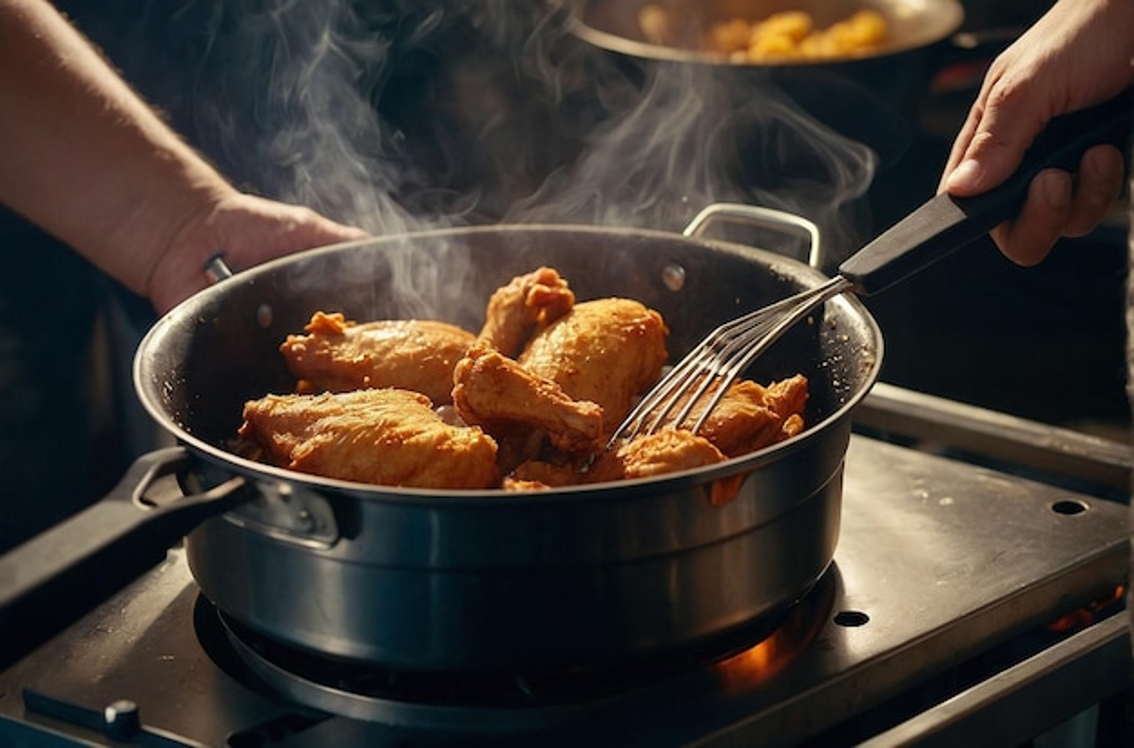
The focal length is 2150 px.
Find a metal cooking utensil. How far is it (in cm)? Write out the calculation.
Pixel: (868, 272)
Edges: (607, 446), (1129, 105)
Size in the image = √((1129 - 607)² + (446 - 105)²) = 624 px
Physical size ≈ 26.6 cm
Distance = focal length × physical size / size in the image = 2150 × 26.6 / 624 = 91.7 cm
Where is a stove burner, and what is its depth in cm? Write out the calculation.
Pixel: (504, 689)
Edges: (221, 667), (819, 629)
Size in the image = √((819 - 221)² + (667 - 629)²) = 599 px
Physical size ≈ 23.5 cm
Distance = focal length × physical size / size in the image = 2150 × 23.5 / 599 = 84.3 cm
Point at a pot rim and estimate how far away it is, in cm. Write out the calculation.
Pixel: (491, 495)
Edges: (138, 392), (877, 375)
Size in the image = √((877 - 138)² + (392 - 375)²) = 739 px
Physical size ≈ 26.7 cm
Distance = focal length × physical size / size in the image = 2150 × 26.7 / 739 = 77.7 cm
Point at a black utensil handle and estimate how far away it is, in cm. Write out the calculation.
Pixel: (984, 209)
Edges: (854, 281), (1133, 104)
Size in the image = √((1133 - 854)² + (281 - 104)²) = 330 px
Physical size ≈ 14.1 cm
Distance = focal length × physical size / size in the image = 2150 × 14.1 / 330 = 91.9 cm
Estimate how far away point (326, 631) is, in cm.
81.2
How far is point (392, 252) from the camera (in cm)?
102.3
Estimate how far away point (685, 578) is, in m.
0.81
